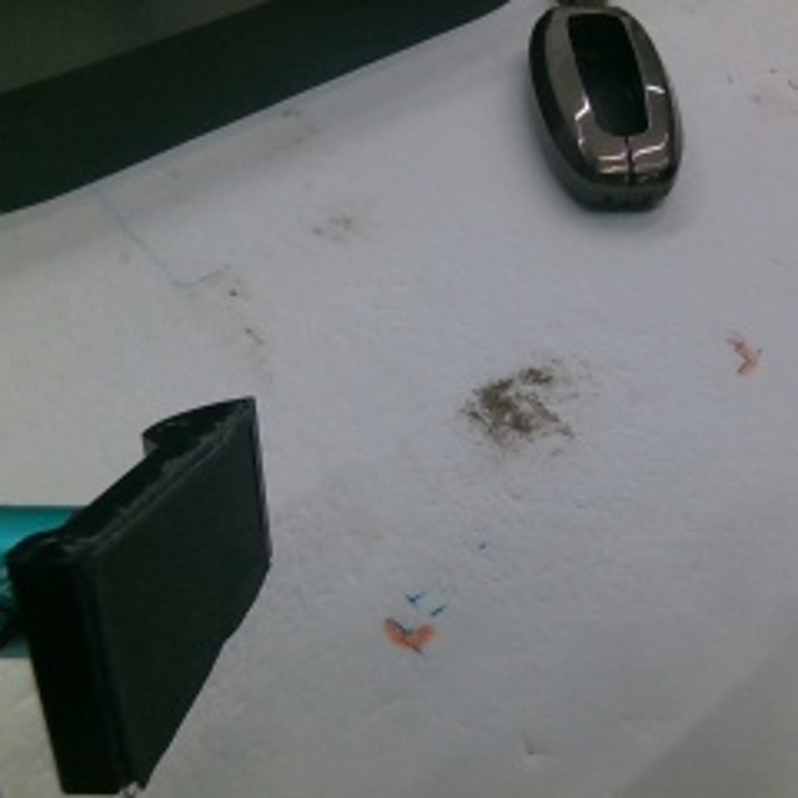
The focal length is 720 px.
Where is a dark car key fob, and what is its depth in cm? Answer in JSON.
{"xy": [603, 91], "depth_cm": 20.8}
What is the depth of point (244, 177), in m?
0.204
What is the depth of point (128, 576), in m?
0.066
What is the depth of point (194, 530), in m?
0.079
